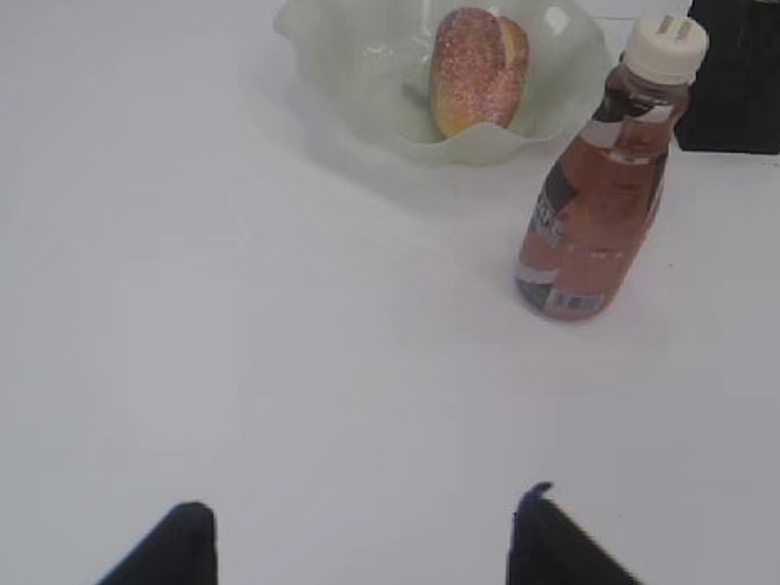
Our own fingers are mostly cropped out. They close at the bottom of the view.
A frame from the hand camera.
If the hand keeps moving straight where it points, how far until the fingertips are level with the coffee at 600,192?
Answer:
29.1 centimeters
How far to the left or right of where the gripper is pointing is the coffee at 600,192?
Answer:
Right: 11.6 centimeters
